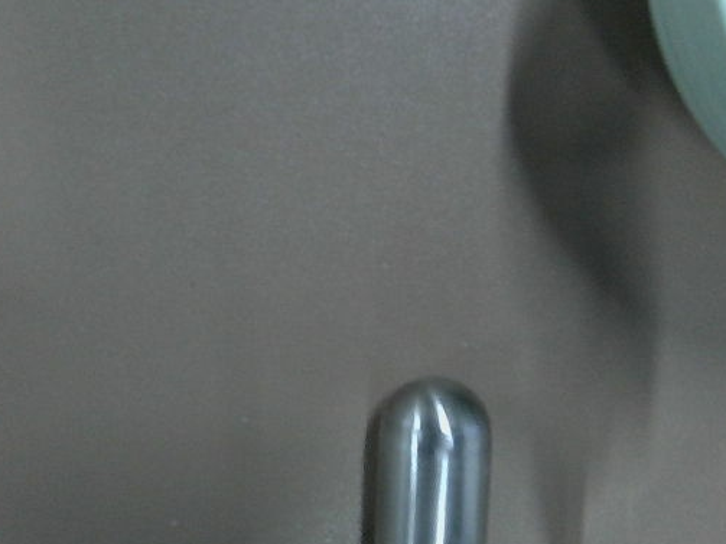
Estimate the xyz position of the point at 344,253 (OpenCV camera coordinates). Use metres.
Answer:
(-0.004, -0.004, 0.152)

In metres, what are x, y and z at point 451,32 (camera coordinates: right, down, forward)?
(0.020, -0.053, 0.149)

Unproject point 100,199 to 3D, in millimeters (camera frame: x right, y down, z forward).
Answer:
(-57, -16, 146)

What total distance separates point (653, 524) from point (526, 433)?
0.137 ft

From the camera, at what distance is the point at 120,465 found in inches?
5.99

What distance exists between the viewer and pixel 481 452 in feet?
0.464

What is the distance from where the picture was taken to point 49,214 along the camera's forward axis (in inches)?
5.71

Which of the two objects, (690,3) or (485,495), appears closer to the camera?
(690,3)

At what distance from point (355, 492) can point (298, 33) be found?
106 mm

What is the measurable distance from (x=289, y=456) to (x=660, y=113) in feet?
0.387

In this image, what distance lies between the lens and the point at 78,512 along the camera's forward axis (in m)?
0.152

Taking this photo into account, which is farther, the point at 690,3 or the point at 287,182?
the point at 287,182

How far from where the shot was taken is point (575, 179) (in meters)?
0.155

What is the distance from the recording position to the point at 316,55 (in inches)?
5.77

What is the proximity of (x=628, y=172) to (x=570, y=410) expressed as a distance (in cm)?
5.8

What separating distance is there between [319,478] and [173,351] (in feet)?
0.147

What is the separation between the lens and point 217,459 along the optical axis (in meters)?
0.154

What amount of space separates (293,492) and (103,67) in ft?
0.341

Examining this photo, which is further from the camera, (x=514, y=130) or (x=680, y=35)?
(x=514, y=130)

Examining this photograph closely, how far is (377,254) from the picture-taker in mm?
152

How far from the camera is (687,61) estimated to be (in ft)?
0.377
